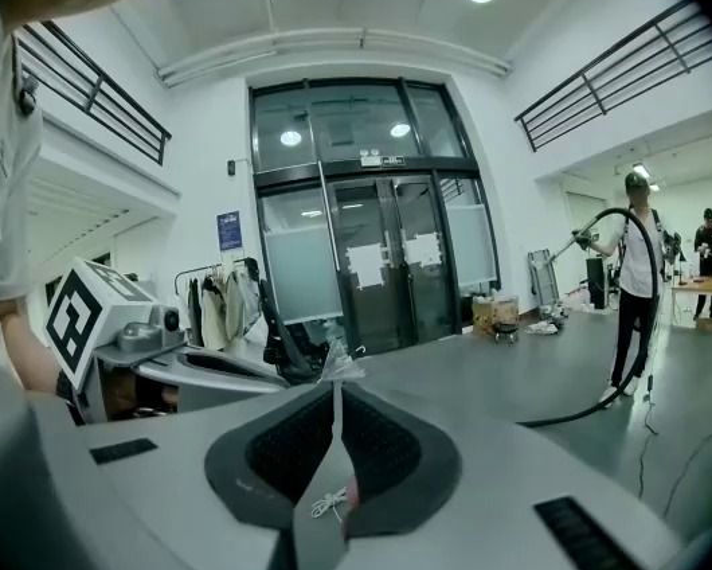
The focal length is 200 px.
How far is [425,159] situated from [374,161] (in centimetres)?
86.9

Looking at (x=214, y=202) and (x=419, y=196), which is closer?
(x=214, y=202)

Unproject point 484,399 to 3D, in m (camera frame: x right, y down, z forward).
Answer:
(1.122, 0.983, 1.492)

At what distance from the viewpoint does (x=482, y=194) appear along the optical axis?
3131 millimetres

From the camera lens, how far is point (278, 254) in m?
2.605

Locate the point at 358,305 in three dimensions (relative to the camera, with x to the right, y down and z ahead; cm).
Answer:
(3.0, 29.0, 281.7)

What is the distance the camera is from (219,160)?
2.098 m

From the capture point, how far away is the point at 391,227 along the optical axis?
9.266 feet

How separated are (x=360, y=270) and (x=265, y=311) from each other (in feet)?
4.464

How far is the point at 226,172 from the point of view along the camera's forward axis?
83.51 inches

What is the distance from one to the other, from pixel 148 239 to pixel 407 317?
383.5cm

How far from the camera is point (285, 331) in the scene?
2.195m

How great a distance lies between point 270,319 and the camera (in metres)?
2.124

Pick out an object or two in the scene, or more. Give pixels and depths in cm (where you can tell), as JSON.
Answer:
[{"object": "person", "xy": [636, 282]}, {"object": "grey floor", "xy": [466, 377], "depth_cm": 190.4}, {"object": "white cable", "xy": [329, 499]}, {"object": "black hose", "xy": [576, 416]}]

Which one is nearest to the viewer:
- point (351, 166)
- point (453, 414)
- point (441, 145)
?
point (453, 414)

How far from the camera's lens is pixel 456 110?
3.043 meters

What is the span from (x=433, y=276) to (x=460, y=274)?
0.508m

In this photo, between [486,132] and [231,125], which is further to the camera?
[486,132]
